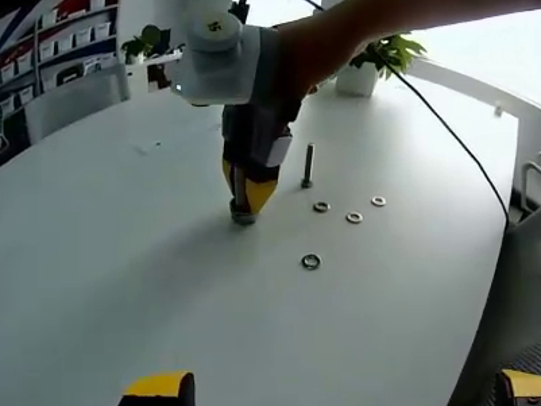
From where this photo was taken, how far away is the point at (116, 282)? Roughly 25.7 cm from the viewpoint.
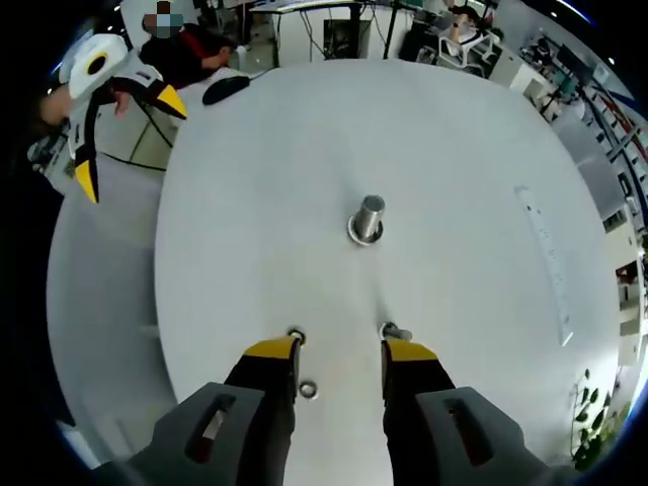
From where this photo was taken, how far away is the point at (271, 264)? Roughly 22.1 cm from the viewpoint.
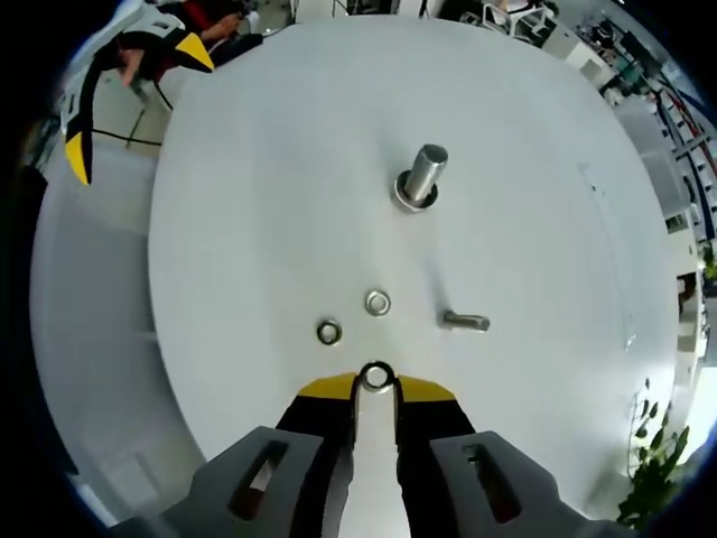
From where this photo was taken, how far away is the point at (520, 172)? Roughly 20.7 cm from the viewpoint.
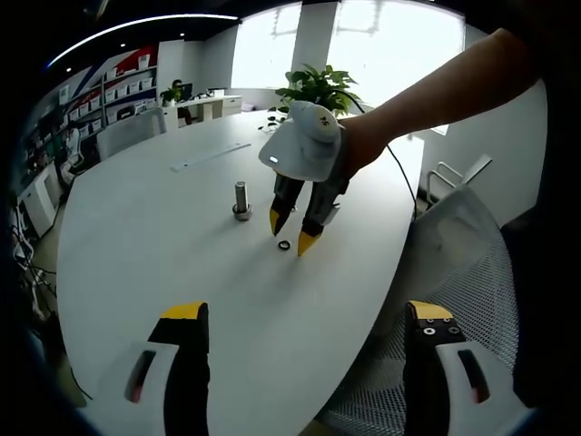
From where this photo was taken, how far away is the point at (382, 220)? Roughly 38.5 cm from the viewpoint.
